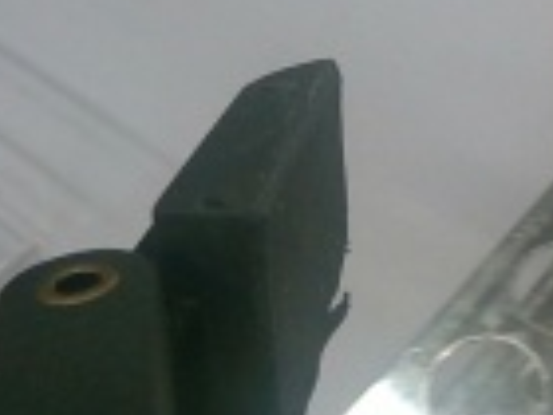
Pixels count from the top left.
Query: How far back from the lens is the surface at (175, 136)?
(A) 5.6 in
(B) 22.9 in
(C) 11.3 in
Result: C
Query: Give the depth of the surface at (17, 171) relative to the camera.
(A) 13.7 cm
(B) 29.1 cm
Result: B
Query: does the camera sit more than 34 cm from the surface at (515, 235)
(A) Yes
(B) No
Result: B
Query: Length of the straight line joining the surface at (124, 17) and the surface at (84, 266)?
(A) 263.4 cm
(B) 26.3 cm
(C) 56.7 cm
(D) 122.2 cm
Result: B
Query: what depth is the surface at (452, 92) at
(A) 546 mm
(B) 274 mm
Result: B
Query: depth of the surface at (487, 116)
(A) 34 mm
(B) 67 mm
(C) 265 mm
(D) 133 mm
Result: C
